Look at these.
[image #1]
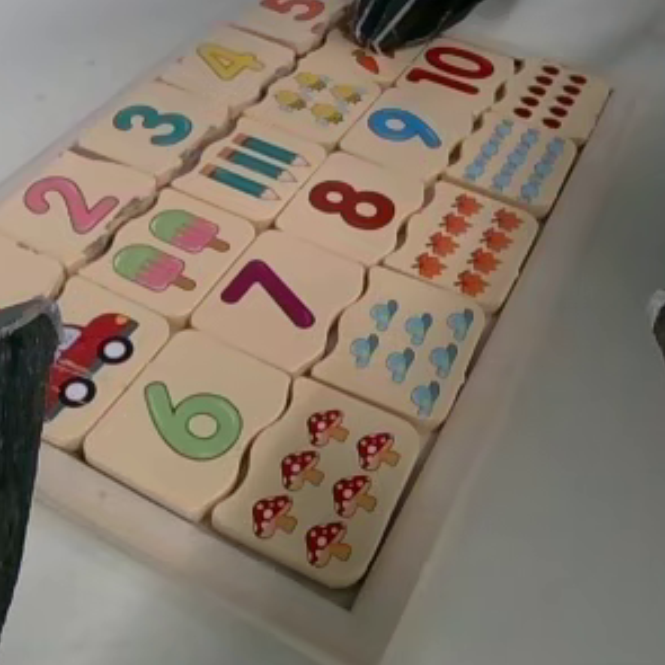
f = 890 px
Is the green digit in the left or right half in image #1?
Left
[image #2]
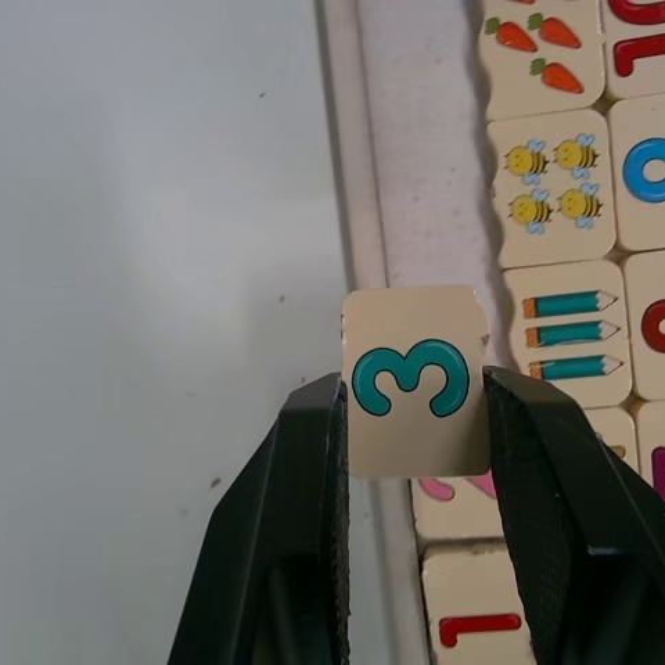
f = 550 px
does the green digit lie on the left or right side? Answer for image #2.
Right
